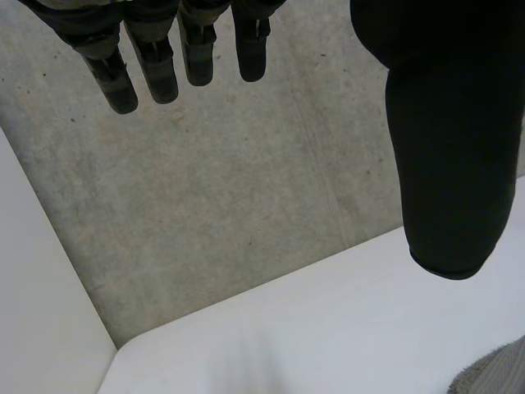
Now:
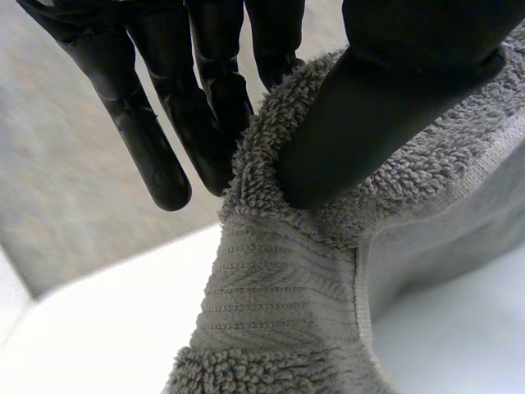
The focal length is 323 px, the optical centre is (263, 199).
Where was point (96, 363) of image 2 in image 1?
out of view
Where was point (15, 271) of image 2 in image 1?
[102, 320]
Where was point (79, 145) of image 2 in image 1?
[155, 201]
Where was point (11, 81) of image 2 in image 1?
[100, 148]
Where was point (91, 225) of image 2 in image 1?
[166, 276]
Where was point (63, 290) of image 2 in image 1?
[142, 340]
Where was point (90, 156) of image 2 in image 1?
[165, 211]
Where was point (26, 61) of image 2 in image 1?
[112, 129]
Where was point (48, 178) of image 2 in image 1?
[129, 233]
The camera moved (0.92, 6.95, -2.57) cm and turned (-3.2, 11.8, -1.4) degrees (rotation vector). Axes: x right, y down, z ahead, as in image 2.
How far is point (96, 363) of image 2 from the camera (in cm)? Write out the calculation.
Same point in image 1: out of view, so can't triangulate
Depth ≈ 43.4 cm
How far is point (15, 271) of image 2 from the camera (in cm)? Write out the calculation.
Same point in image 1: (102, 320)
Lens distortion: small
Corrected for the turn = (102, 320) rotated by (3.2, -11.8, 1.4) degrees = (9, 310)
Disparity in y = 310 - 271 = 39 px
Pixels from centre = 310 - 199 = 111 px
Depth = (focal length × move down - pixels from centre × move ahead) / disparity = (323 × 6.95 - 111 × (-2.57)) / 39 = (2244.85 - (-285.27)) / 39 = 2530.12 / 39 = 64.9 cm
